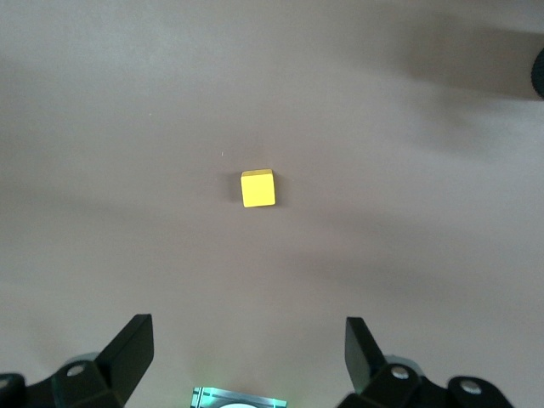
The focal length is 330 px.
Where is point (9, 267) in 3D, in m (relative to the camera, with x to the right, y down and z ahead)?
(-0.483, 0.113, 0.595)

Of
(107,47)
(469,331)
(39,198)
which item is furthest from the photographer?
(469,331)

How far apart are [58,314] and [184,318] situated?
0.795 ft

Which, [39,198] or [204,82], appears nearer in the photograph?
[204,82]

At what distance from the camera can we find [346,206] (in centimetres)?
57.0

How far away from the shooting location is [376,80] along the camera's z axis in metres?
0.52

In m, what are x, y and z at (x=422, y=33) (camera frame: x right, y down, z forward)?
(0.226, -0.263, 0.499)

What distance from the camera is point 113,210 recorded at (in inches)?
22.39

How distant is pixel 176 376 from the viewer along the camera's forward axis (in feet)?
2.17

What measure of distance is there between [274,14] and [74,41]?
1.009 feet

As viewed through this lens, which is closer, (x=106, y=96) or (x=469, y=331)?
(x=106, y=96)

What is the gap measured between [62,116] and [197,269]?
0.34 m

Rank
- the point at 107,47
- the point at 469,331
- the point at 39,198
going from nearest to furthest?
the point at 107,47
the point at 39,198
the point at 469,331

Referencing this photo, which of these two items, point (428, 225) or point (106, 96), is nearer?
point (106, 96)

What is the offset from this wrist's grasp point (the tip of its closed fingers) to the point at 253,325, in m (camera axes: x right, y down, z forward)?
(-0.028, 0.170, 0.467)

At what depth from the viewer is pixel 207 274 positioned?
1.974ft

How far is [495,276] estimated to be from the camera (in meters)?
0.61

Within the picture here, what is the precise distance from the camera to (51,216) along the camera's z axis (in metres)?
0.57

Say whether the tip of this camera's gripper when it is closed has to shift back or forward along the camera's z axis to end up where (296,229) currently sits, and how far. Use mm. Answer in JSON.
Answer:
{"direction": "forward", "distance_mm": 417}

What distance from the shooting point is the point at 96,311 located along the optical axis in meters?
0.62

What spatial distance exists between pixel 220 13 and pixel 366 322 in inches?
23.31

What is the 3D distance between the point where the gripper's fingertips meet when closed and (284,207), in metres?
0.41

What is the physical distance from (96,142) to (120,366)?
1.669 feet

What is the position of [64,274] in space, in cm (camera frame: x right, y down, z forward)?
(-38.6, 12.7, 60.0)

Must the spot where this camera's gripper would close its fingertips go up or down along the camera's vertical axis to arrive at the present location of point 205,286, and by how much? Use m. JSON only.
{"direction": "down", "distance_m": 0.090}

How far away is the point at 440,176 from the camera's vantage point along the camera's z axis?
0.56 metres

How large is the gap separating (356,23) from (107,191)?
48.6 cm
